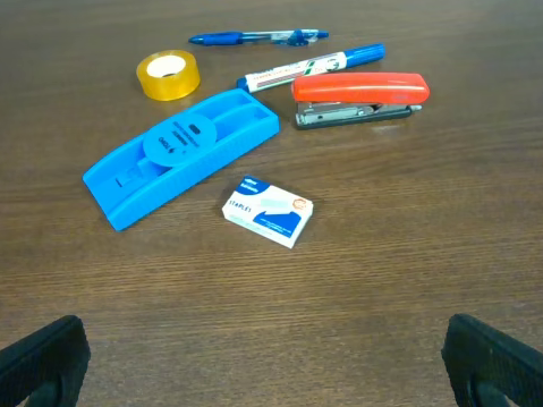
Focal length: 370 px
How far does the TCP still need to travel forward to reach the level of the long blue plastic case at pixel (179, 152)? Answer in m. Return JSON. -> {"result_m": 0.176}
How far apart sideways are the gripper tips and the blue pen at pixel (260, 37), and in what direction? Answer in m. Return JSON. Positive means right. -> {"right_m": -0.011}
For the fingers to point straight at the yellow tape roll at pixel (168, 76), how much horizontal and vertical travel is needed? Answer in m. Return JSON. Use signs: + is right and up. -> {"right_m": -0.090, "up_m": 0.031}
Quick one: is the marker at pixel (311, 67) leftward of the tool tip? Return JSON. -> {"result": false}
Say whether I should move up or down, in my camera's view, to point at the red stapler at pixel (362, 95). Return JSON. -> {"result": "up"}
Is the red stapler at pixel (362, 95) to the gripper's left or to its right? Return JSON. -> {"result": "right"}
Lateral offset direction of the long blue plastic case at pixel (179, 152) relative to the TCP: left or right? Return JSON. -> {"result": "left"}
